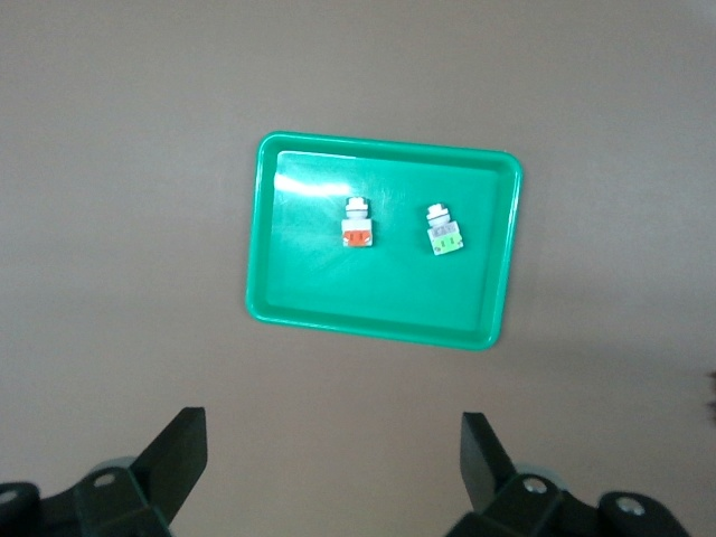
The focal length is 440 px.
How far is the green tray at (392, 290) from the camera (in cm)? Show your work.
Physical size ≈ 33.5 cm
Opposite edges: (253, 221), (511, 254)
Apparent size = √((511 − 253)² + (254 − 221)²) = 260 px
Depth = focal length × physical size ÷ apparent size = 440 × 33.5 ÷ 260 = 56.7 cm
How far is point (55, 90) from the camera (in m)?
0.599
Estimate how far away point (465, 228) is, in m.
0.568
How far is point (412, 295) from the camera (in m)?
0.585
